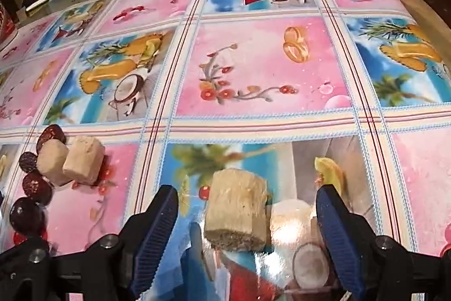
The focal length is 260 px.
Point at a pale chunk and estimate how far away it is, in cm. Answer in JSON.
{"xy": [235, 225], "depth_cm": 11.2}
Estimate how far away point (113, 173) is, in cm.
16.5
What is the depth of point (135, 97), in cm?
20.6
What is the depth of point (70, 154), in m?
0.148
